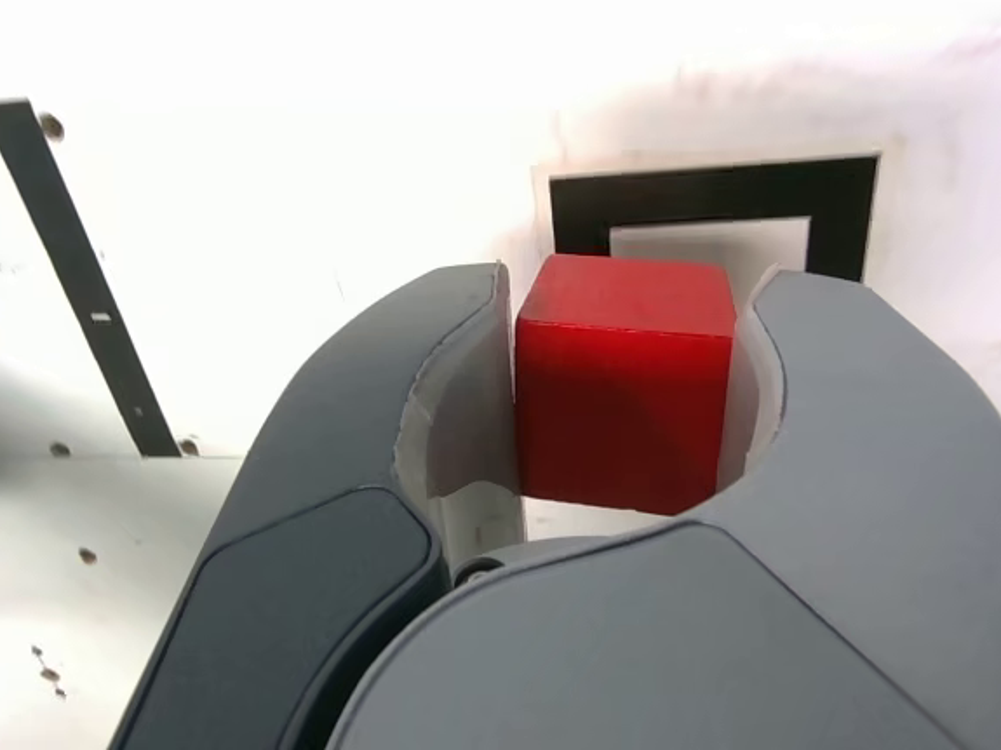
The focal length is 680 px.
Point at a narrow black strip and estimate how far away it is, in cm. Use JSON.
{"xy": [13, 122], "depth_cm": 23.0}
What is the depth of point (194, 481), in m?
0.299
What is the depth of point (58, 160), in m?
0.235
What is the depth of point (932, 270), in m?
0.212
